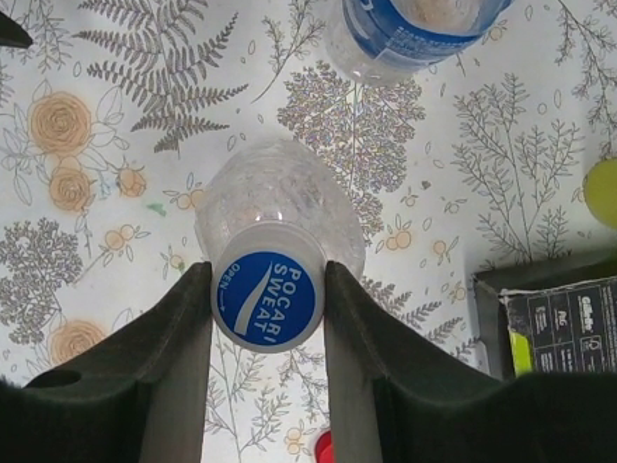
How far from the camera would you say the spot at pixel (69,38) is? Tell me briefly.
Its depth is about 32.4 cm.
Estimate the distance between the camera and the spot at pixel (271,430). Tell me briefly.
Close to 37.4 cm.
Farther one, the spot at pixel (362,164) or the spot at pixel (387,399)? Tell me briefly.
Looks like the spot at pixel (362,164).
